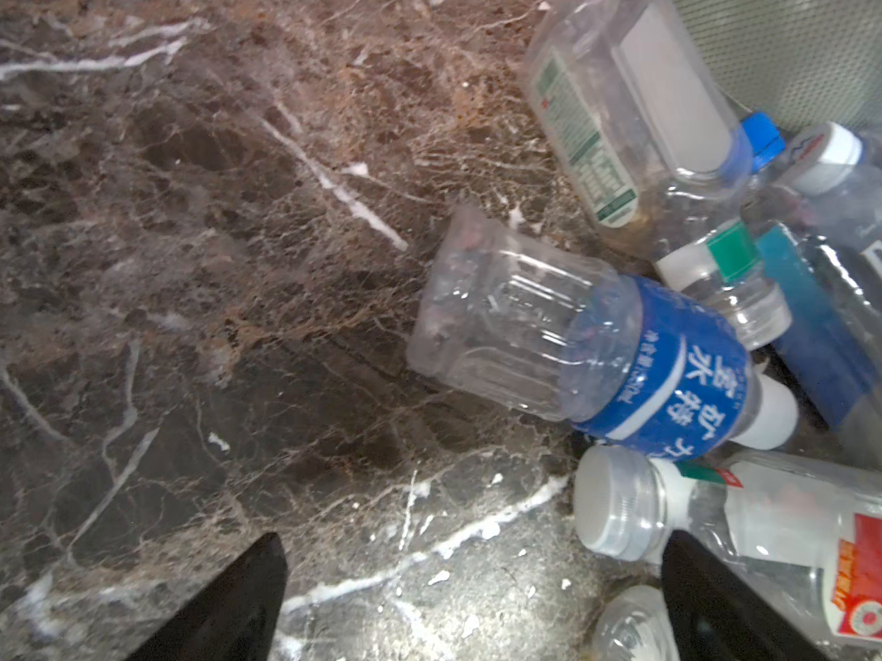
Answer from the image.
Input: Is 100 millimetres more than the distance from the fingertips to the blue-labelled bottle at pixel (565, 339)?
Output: Yep
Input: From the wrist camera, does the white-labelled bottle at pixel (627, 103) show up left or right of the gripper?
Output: Right
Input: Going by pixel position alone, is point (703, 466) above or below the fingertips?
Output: Above
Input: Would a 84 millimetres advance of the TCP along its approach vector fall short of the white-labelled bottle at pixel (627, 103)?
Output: Yep
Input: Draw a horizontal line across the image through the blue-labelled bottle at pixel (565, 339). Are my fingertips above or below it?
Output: Below
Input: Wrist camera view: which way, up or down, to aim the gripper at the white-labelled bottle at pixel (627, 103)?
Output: Up
